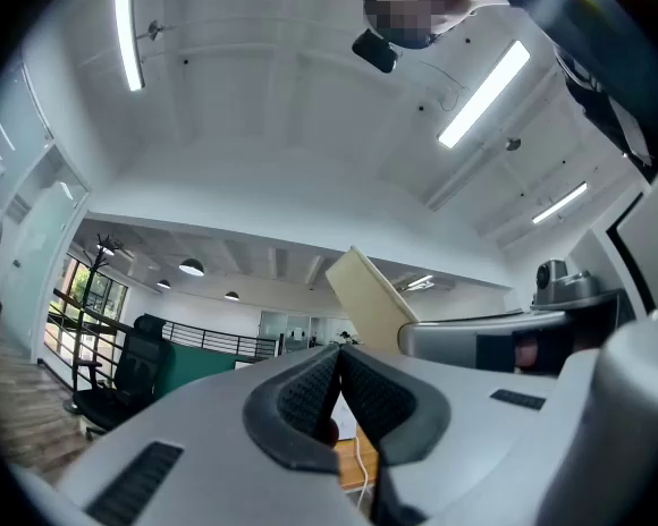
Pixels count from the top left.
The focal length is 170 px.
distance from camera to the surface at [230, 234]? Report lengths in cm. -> around 169.3 centimeters
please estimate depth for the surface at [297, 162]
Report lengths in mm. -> around 2306 millimeters
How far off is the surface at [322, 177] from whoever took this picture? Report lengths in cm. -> around 230.9 centimeters
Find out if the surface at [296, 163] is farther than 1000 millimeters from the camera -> yes
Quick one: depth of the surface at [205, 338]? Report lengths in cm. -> around 555.3 centimeters
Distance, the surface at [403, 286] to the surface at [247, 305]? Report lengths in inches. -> around 230.6 inches
